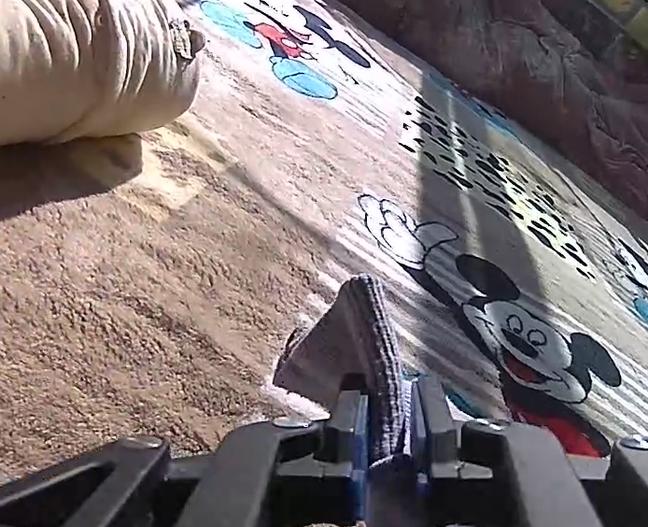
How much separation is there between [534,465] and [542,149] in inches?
48.02

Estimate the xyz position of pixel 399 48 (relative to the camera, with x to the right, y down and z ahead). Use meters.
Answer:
(0.132, -0.389, 1.212)

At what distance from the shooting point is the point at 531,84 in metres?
1.349

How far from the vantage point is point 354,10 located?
4.140 feet

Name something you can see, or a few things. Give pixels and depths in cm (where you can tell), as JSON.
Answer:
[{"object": "rumpled mauve quilt", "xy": [480, 4], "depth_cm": 141.1}, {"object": "fuzzy brown Mickey Mouse blanket", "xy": [88, 284], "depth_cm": 26.3}, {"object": "lavender sleeve", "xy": [377, 368]}]

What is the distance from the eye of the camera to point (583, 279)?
2.278 feet

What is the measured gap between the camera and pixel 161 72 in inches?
13.14

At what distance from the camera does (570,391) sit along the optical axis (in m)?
0.444

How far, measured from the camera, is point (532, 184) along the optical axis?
94.5 cm

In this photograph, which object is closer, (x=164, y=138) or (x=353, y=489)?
(x=353, y=489)

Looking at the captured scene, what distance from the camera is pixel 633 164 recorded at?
1.403 metres

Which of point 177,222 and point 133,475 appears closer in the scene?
point 133,475

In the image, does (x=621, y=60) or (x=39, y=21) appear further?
(x=621, y=60)

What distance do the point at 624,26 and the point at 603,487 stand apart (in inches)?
68.98

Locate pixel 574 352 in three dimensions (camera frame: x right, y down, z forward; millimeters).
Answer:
(190, 70, 505)

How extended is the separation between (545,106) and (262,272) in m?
1.155

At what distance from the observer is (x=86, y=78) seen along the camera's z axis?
0.931 ft

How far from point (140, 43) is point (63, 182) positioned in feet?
0.248
